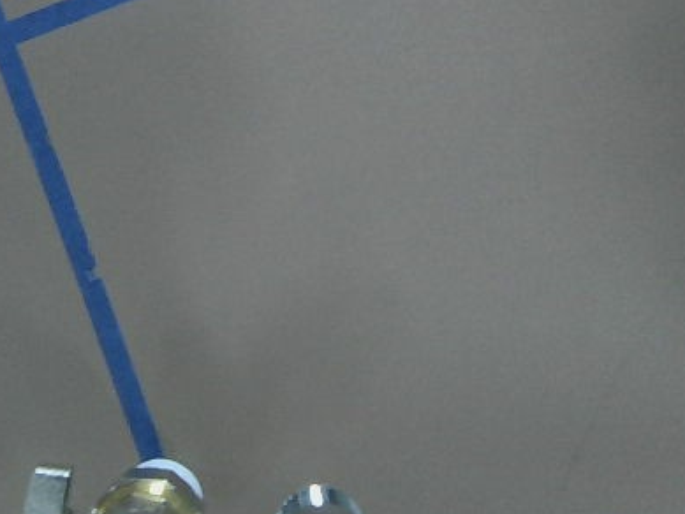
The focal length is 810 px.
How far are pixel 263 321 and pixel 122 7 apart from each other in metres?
0.136

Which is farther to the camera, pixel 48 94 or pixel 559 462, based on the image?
pixel 559 462

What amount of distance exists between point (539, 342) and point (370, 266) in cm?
7.1

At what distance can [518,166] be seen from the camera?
12.55 inches

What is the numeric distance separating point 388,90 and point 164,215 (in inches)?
3.95

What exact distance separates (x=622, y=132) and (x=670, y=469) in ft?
0.427

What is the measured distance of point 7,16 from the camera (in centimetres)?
30.6

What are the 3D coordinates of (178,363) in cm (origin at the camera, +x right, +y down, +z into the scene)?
(-6.5, 4.2, 32.2)

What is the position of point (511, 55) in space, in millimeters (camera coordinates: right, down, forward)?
(65, -78, 315)

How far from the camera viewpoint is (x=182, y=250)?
0.318 meters

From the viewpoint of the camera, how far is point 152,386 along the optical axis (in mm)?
323

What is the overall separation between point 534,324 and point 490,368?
0.94 inches

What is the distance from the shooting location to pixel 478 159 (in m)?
0.318

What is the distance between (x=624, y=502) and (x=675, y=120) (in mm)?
148

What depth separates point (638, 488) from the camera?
332 millimetres

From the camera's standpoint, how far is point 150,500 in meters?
0.285

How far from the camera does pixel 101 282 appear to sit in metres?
0.318

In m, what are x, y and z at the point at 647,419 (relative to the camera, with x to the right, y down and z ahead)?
(0.116, 0.062, 0.330)

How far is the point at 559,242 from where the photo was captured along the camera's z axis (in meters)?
0.322
